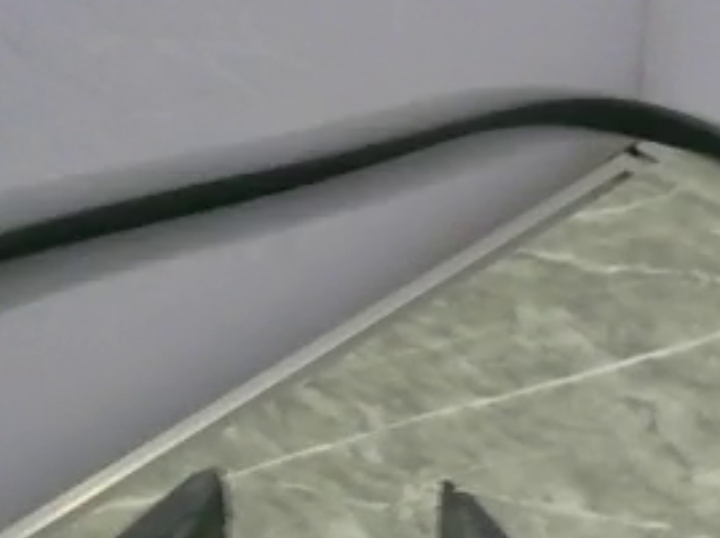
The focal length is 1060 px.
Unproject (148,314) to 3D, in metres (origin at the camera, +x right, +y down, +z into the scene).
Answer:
(-0.092, 0.020, 0.458)

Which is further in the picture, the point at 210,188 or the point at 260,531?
the point at 210,188

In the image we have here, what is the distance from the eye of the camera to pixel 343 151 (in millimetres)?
489

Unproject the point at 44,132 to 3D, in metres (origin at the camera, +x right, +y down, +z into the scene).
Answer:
(-0.115, -0.049, 0.392)

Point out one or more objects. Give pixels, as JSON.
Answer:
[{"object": "black cable", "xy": [290, 177]}]

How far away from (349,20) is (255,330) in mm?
148

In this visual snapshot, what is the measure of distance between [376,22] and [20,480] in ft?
0.825

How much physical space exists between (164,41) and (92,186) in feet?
0.202

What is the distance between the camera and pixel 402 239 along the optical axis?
540 mm

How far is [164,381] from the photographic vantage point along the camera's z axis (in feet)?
1.573

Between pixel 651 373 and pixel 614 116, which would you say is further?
pixel 614 116

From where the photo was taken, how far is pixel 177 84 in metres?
0.419

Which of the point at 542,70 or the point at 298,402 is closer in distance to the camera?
the point at 298,402

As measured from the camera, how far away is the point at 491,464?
0.413 meters

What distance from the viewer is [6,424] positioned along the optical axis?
17.15 inches

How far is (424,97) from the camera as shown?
0.507m

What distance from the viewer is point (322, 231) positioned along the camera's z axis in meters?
0.504

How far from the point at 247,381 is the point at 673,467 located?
0.643 feet
